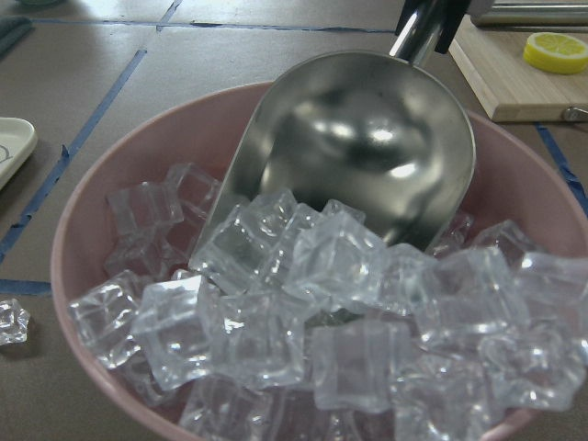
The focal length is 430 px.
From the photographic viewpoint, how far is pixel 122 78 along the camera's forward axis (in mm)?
437

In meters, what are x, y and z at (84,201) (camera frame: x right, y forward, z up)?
(-0.088, 0.179, 0.009)

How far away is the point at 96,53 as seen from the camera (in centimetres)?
47.4

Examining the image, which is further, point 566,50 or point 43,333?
point 566,50

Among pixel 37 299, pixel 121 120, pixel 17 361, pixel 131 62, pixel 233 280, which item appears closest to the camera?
pixel 233 280

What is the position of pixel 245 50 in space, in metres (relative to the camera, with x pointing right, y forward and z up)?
(-0.055, 0.481, 0.193)

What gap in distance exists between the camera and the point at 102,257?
18.2 cm

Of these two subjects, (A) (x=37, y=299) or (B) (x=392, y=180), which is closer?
(B) (x=392, y=180)

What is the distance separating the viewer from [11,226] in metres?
0.29

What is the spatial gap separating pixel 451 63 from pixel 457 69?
14 millimetres

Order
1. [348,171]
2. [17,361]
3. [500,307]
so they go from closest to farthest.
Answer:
[500,307], [348,171], [17,361]

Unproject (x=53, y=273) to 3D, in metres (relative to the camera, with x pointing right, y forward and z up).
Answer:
(-0.087, 0.154, -0.018)

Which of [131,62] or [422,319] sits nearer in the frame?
[422,319]

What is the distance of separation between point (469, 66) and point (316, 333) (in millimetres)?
390

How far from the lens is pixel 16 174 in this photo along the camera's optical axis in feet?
1.08

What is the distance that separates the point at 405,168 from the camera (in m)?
0.20

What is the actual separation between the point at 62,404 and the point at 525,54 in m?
0.48

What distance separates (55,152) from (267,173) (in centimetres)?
24.4

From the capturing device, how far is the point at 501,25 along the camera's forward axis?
0.48 metres

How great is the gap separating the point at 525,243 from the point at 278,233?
108 millimetres

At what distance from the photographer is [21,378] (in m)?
0.22

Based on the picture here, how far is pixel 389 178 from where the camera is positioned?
8.04 inches

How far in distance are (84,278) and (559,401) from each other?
166mm
